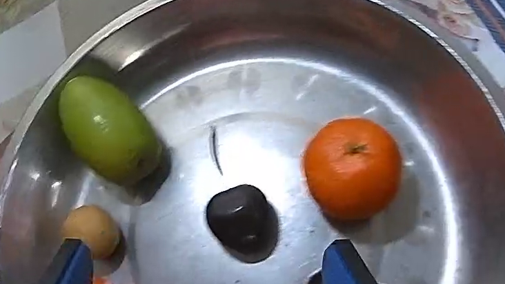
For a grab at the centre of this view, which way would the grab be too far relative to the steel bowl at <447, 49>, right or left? left
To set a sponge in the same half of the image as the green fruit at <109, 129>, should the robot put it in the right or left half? left
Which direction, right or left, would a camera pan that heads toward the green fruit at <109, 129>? left
